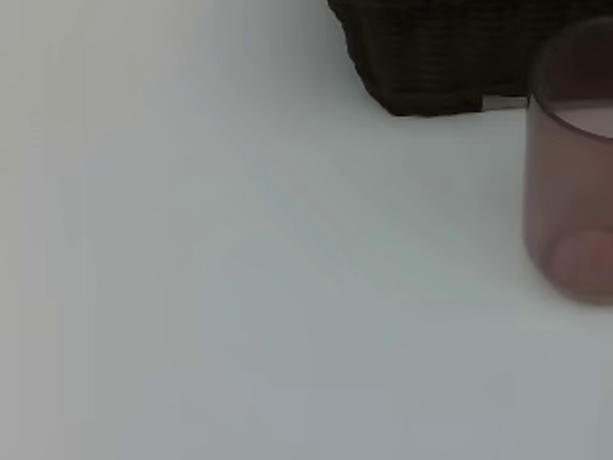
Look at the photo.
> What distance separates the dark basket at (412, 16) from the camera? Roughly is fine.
497 millimetres.
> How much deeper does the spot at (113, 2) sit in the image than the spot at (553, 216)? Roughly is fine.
190 millimetres.
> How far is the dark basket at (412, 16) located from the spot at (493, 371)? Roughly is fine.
154 millimetres.
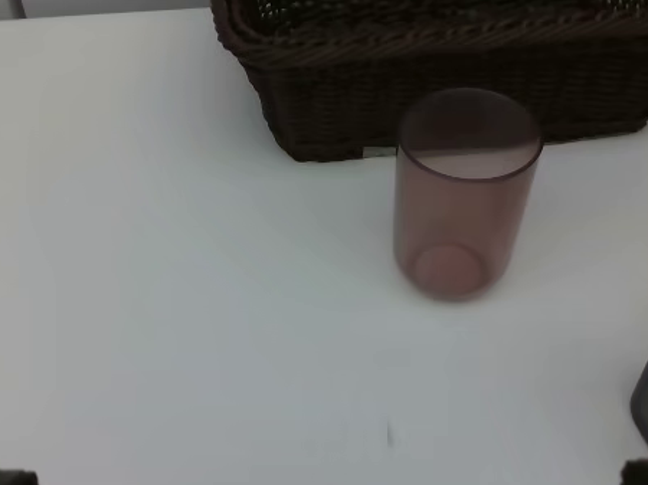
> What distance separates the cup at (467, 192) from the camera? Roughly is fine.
410 millimetres.
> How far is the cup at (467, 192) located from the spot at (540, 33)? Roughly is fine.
120 millimetres.
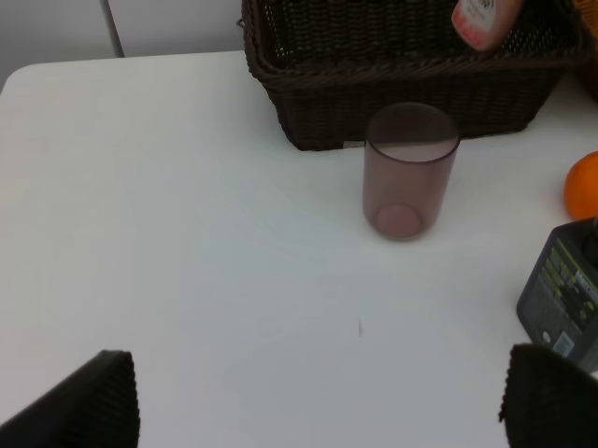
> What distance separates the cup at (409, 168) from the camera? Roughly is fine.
404 millimetres.
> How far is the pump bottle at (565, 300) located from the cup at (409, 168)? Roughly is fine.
132 millimetres.
